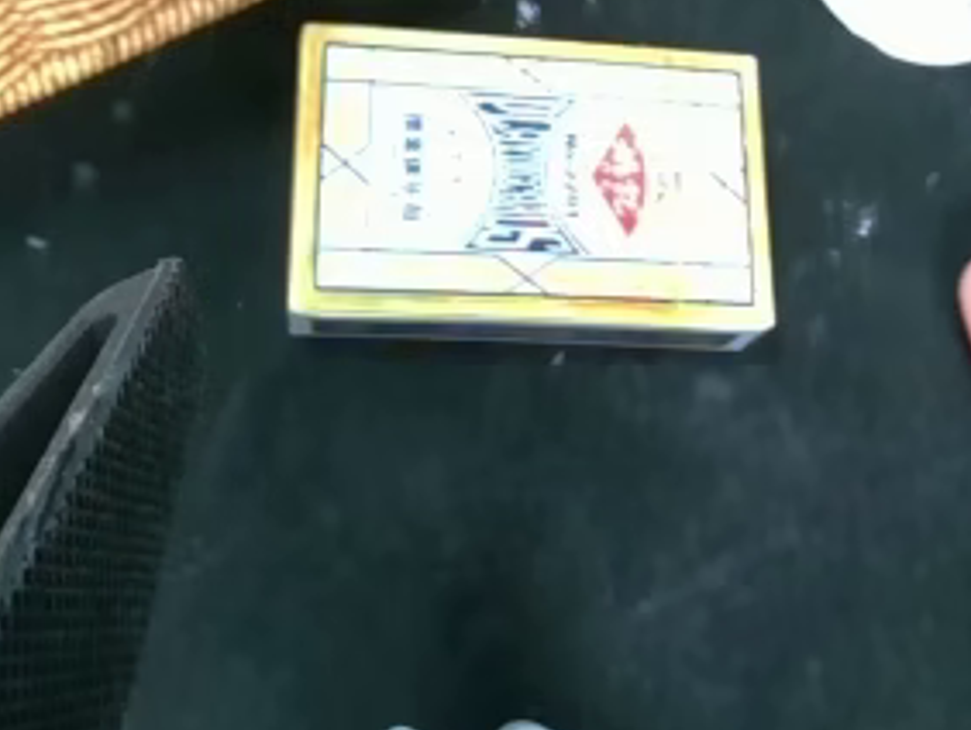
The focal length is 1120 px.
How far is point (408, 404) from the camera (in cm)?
22.6
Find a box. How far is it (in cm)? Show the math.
Position in the image: (528, 170)
Endpoints: (297, 179), (761, 196)
Size in the image = √((761 − 297)² + (196 − 179)²) = 464 px
True size ≈ 9.4 cm
Depth = focal length × true size / size in the image = 1120 × 9.4 / 464 = 22.7 cm
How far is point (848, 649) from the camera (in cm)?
22.4
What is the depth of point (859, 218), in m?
0.250
